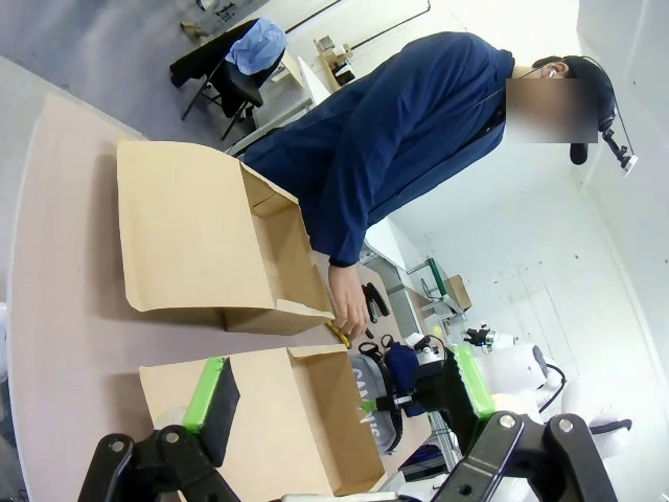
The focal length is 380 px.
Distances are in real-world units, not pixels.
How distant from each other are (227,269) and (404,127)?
1.384 ft

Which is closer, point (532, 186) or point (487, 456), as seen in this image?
point (487, 456)

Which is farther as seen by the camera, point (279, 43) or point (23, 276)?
point (279, 43)

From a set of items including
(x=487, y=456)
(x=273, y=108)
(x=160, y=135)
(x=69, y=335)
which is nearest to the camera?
(x=487, y=456)

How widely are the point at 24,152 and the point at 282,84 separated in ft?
8.528

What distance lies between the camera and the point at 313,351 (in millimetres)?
585

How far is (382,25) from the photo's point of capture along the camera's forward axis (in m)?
2.712

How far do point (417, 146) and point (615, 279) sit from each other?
3.136m

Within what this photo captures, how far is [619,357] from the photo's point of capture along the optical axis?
2579mm

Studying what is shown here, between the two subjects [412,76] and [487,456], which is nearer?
[487,456]

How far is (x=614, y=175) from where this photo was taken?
247.5 centimetres

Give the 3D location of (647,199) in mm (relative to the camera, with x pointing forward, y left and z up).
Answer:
(2129, -2353, 431)

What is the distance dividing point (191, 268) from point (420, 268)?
201.7 cm

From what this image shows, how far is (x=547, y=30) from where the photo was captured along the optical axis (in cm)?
227.5

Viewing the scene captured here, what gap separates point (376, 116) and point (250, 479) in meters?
0.589

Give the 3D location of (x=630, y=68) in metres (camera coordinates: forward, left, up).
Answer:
(1.751, -1.999, 1.268)

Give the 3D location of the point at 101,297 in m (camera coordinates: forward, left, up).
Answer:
(0.343, 0.243, -0.043)

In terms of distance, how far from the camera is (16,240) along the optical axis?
0.267 metres

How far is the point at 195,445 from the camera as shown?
0.089 metres

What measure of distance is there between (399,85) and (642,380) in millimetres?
3417

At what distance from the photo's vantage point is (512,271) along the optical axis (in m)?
3.310

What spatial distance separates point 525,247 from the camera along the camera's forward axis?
130.09 inches

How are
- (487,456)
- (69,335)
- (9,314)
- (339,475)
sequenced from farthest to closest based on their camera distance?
(339,475) → (69,335) → (9,314) → (487,456)
